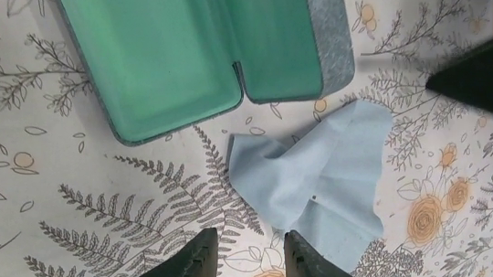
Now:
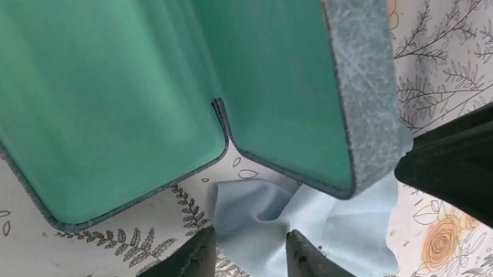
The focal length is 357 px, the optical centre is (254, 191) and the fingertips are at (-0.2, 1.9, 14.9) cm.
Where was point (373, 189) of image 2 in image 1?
[359, 159]
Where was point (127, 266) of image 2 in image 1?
[162, 192]
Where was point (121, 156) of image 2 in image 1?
[165, 103]
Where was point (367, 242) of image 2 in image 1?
[356, 204]
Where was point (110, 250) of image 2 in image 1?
[151, 177]
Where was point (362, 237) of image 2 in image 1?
[352, 199]
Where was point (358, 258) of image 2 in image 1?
[347, 213]
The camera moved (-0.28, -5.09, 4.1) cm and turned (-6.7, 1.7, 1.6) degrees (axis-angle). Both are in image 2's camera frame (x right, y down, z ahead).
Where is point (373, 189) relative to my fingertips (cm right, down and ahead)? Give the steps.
Same point in image 1: (359, 159)
Lens distortion: small
Corrected for the turn = (359, 159) rotated by (6.7, -1.7, -1.6) degrees = (348, 114)
Parallax in y = 114 - 189 = -75 px
Pixels from centre = 114 - 191 = -77 px
Depth = (focal length * move down - pixels from centre * move ahead) / parallax = (357 * (-5.09) - (-77) * 4.1) / (-75) = (-1817.13 - (-315.7)) / (-75) = -1501.43 / (-75) = 20.0 cm
Right of the camera = (x - centre x) * depth / focal length = (373 - 254) * 20.0 / 357 = 6.7 cm
Down from the camera = (y - centre y) * depth / focal length = (189 - 191) * 20.0 / 357 = -0.1 cm
From the fingertips = (right, down, depth) - fingertips = (6.7, -0.1, 20.0) - (-0.2, 1.9, 14.9) = (6.9, -2.0, 5.1) cm
Between the fingers? no
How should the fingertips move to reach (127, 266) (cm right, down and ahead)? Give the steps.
Same point in image 1: (162, 192)
Lens distortion: small
Corrected for the turn = (162, 192) rotated by (6.7, -1.7, -1.6) degrees = (149, 153)
Parallax in y = 153 - 266 = -113 px
Pixels from centre = 153 - 191 = -38 px
Depth = (focal length * move down - pixels from centre * move ahead) / parallax = (357 * (-5.09) - (-38) * 4.1) / (-113) = (-1817.13 - (-155.8)) / (-113) = -1661.33 / (-113) = 14.7 cm
Right of the camera = (x - centre x) * depth / focal length = (127 - 254) * 14.7 / 357 = -5.2 cm
Down from the camera = (y - centre y) * depth / focal length = (266 - 191) * 14.7 / 357 = 3.1 cm
From the fingertips = (right, down, depth) - fingertips = (-5.2, 3.1, 14.7) - (-0.2, 1.9, 14.9) = (-5.0, 1.2, -0.2) cm
Between the fingers? no
